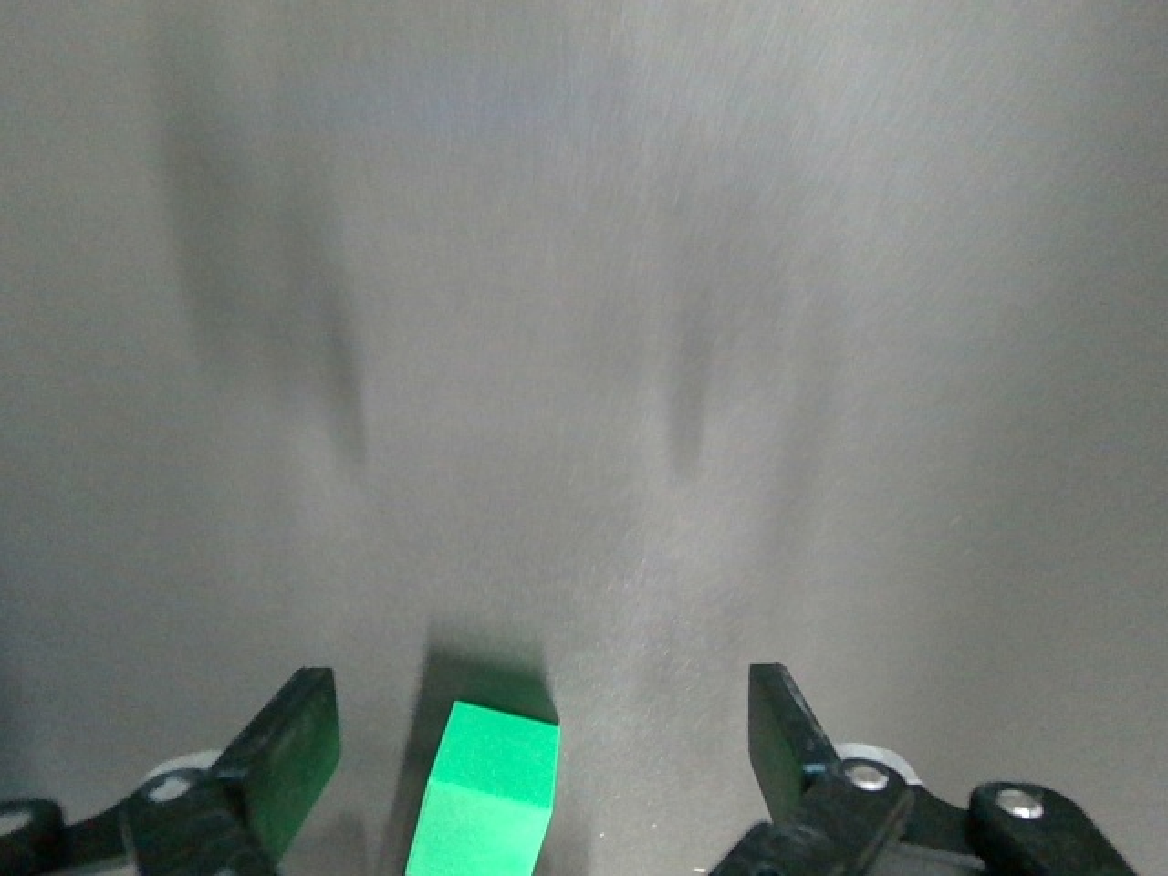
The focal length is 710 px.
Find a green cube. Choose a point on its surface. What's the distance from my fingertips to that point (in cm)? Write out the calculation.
Where the fingertips would meet: at (545, 713), depth ≈ 16.4 cm
Green cube: at (484, 798), depth ≈ 18.7 cm
Forward = object depth - fingertip depth = 18.7 - 16.4 = 2.3 cm
Right of the fingertips ≈ -1.8 cm
Down from the fingertips ≈ 3.2 cm
Total distance = sqrt(forward^2 + right^2 + down^2) = sqrt(2.3^2 + (-1.8)^2 + 3.2^2) = 4.3 cm
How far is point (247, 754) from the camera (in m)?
0.12
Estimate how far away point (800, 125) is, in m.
0.17
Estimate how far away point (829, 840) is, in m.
0.09
